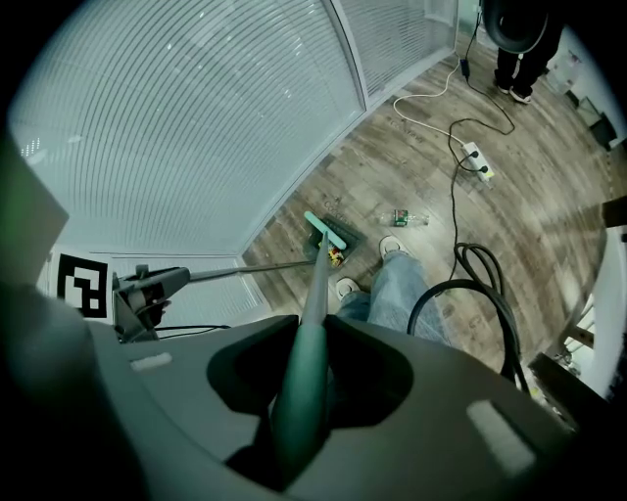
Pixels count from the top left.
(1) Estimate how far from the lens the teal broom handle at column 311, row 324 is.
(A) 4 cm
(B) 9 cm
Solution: B
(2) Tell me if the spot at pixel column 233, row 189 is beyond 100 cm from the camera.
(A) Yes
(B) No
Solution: B
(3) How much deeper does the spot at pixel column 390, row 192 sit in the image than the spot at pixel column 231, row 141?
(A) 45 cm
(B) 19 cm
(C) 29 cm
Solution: B
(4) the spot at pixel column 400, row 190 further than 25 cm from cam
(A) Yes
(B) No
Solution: A
